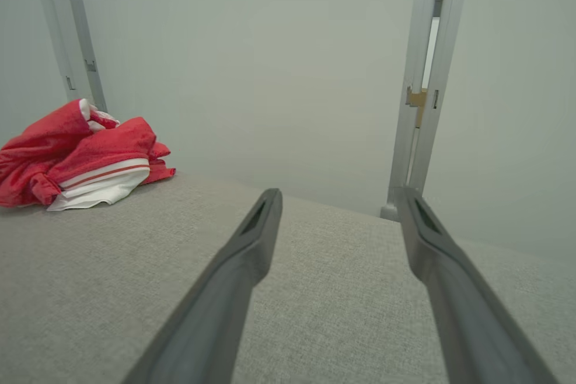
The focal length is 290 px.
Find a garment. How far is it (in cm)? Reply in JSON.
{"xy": [80, 157], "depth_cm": 34.6}
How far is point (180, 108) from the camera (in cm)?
82.0
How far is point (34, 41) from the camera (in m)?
0.711
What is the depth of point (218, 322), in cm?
6.2
